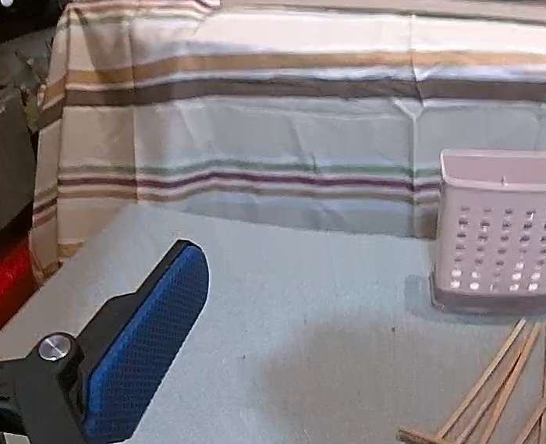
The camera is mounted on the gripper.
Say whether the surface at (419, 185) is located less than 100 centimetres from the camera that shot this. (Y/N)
Y
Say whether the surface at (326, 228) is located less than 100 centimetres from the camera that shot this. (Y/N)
Y
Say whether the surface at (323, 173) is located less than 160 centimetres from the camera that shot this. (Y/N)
Y
